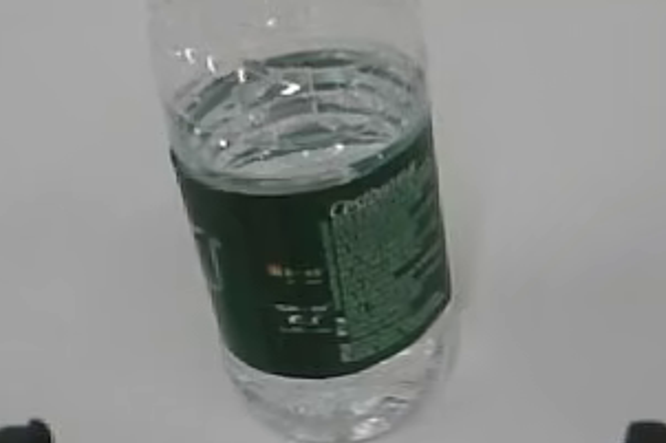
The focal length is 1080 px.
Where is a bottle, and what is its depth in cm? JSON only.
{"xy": [285, 7], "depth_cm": 22.0}
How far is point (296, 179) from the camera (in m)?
0.224
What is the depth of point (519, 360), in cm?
28.8
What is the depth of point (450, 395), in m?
0.280
